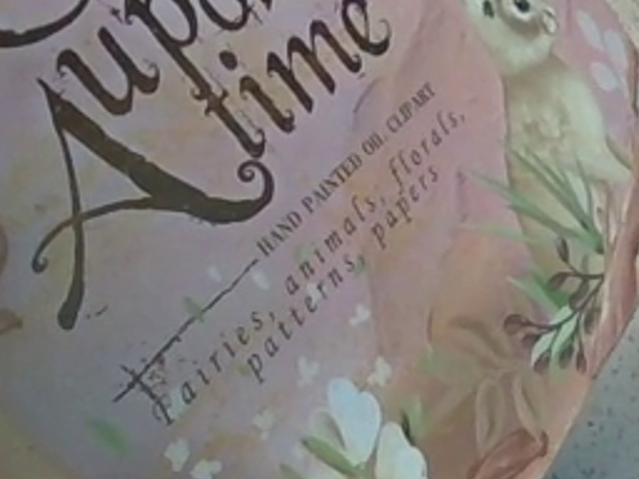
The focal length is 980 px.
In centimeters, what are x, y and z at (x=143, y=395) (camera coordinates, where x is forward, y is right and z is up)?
(12.4, -2.1, -1.9)

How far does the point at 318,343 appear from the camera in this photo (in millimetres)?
140

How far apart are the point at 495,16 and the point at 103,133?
82 millimetres

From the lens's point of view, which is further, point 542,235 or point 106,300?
point 542,235

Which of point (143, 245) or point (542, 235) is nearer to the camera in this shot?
point (143, 245)

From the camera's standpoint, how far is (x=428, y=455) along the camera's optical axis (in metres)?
0.143

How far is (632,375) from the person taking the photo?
30.6cm

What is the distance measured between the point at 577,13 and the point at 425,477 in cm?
10.1

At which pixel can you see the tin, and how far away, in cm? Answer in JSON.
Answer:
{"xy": [143, 173], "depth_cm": 13.2}

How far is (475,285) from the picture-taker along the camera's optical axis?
157 mm

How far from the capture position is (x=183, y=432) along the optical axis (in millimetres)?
126

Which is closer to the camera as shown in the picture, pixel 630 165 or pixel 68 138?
pixel 68 138

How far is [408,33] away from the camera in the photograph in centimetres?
16.6

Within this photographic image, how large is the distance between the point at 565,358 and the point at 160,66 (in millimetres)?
80

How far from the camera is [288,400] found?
135 mm

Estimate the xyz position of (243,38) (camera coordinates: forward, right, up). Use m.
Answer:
(0.147, -0.010, 0.029)

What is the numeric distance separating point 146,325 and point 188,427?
14 millimetres

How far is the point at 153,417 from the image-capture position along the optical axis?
0.124 metres
